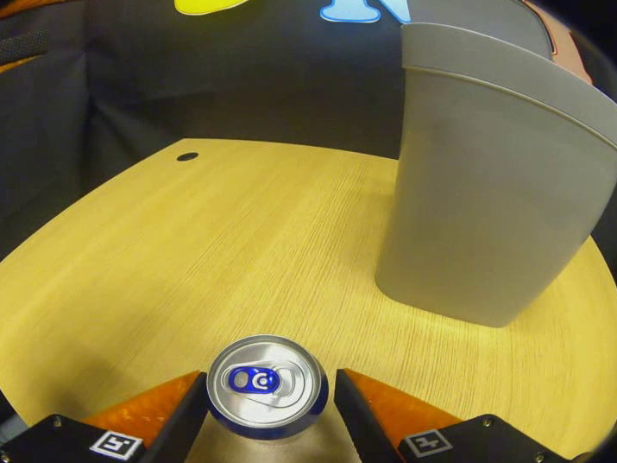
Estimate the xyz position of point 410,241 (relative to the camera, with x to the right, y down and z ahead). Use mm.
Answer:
(91, 8, 232)

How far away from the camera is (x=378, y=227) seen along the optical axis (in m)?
0.380

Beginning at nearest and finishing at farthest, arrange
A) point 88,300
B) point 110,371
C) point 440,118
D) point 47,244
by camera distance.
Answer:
point 440,118 < point 110,371 < point 88,300 < point 47,244

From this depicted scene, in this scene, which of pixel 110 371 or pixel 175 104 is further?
pixel 175 104

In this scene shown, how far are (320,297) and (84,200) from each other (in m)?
0.554

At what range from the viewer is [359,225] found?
1.258 feet

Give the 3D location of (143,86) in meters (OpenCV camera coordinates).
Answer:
(-0.445, -0.494, 0.582)

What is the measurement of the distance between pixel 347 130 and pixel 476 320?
490 millimetres

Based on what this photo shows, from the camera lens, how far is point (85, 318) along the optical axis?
227 millimetres

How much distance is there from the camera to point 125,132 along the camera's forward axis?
0.644 m

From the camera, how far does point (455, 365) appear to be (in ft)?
0.685

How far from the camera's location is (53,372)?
6.27 inches

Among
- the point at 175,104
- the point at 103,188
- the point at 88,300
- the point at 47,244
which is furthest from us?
the point at 175,104

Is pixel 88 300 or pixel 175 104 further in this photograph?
pixel 175 104

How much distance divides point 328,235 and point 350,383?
0.837 feet

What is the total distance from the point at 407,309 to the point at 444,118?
209 millimetres

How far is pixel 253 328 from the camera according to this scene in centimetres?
24.1

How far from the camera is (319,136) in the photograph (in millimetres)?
603

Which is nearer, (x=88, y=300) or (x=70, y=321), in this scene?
(x=70, y=321)

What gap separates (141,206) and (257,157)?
271mm

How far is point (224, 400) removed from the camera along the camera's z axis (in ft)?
0.338

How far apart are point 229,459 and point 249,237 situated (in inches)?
11.45

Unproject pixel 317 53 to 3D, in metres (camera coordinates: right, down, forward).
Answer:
(0.033, -0.413, 0.449)
